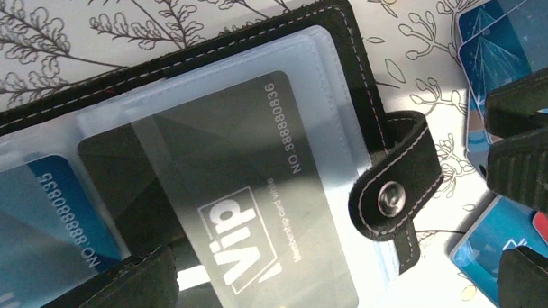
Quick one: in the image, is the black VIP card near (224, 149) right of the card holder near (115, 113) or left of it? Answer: right
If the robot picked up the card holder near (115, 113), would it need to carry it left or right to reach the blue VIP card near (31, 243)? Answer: left
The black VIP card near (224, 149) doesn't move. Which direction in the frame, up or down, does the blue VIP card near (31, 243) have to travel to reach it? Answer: up
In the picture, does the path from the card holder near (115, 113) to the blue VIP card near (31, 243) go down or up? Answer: down
